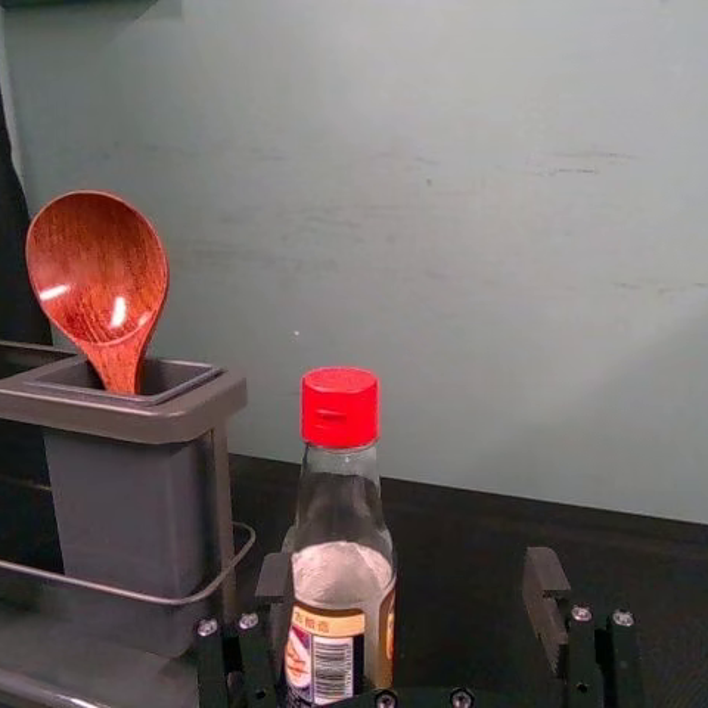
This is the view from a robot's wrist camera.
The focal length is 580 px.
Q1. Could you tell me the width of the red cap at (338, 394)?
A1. 2.8 cm

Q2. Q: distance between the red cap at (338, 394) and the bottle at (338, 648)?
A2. 10.9 cm

